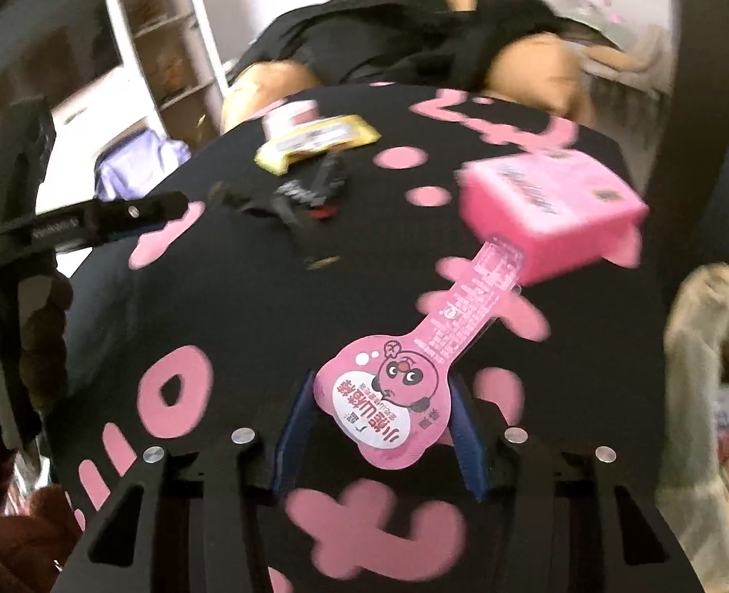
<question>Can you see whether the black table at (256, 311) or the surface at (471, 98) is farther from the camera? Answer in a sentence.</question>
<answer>From the camera's viewpoint, the farther of the black table at (256, 311) and the surface at (471, 98) is the surface at (471, 98).</answer>
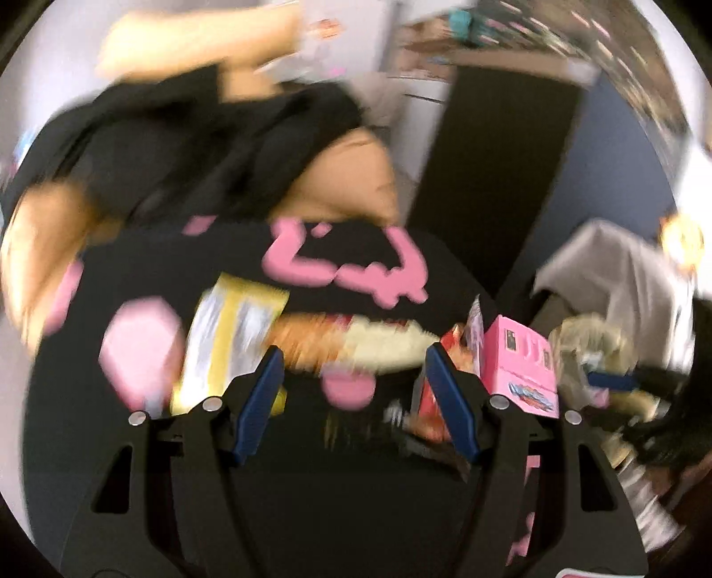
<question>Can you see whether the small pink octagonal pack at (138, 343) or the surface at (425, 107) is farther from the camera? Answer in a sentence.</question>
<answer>From the camera's viewpoint, the farther of the small pink octagonal pack at (138, 343) and the surface at (425, 107) is the surface at (425, 107).</answer>
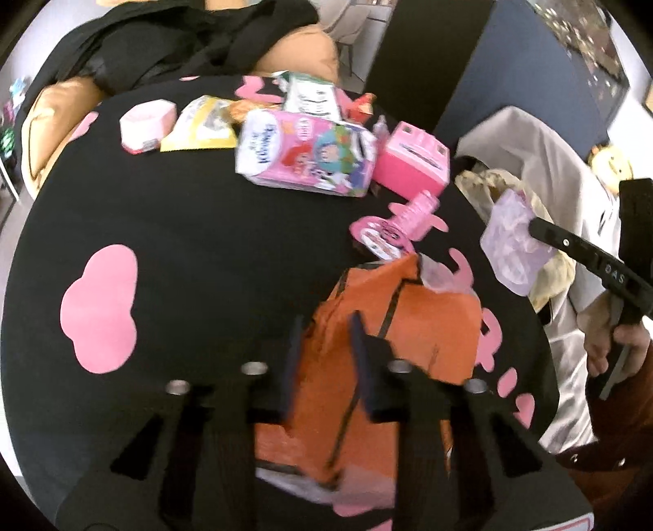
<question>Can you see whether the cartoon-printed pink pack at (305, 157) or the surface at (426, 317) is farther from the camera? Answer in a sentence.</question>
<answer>From the camera's viewpoint, the farther of the cartoon-printed pink pack at (305, 157) and the surface at (426, 317) is the cartoon-printed pink pack at (305, 157).</answer>
